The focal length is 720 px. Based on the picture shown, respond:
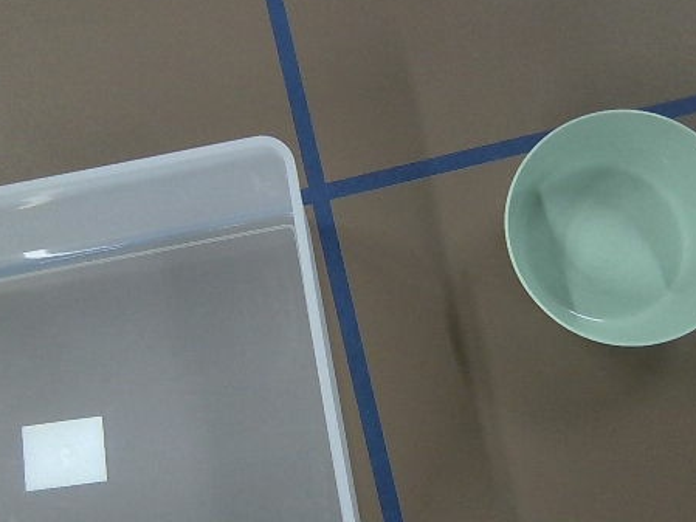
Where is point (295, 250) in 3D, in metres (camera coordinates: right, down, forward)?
(-0.030, -0.006, 0.409)

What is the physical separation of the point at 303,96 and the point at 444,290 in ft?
0.458

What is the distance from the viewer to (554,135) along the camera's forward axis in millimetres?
367

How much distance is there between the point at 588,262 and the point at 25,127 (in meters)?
0.334

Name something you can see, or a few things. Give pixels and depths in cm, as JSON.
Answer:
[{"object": "empty box", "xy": [298, 212], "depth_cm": 31.6}, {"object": "bowl", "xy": [630, 228], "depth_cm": 39.6}]

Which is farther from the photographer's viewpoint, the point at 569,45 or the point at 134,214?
the point at 569,45

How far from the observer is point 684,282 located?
0.381m

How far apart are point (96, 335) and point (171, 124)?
0.128 meters

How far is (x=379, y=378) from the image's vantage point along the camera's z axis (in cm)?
39.5

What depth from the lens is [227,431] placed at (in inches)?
15.57

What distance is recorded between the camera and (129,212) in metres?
0.371

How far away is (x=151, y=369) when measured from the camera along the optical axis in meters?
0.404

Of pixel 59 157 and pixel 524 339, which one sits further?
pixel 59 157

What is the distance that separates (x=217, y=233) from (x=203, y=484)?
13.8 cm

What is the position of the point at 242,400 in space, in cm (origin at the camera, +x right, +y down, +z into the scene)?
(-5.8, 7.7, 39.8)

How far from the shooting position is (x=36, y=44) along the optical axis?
0.442 m

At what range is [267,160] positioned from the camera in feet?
1.082

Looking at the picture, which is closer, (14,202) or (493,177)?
(14,202)
